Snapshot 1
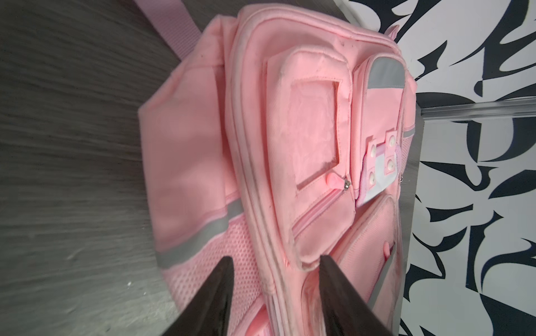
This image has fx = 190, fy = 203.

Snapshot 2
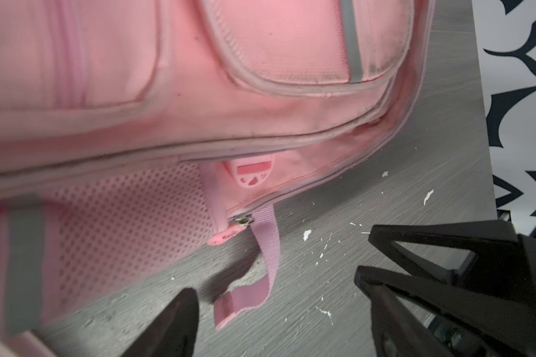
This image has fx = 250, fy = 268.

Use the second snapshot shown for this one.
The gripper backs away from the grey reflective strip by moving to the right.
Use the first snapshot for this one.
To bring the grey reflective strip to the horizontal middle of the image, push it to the left.
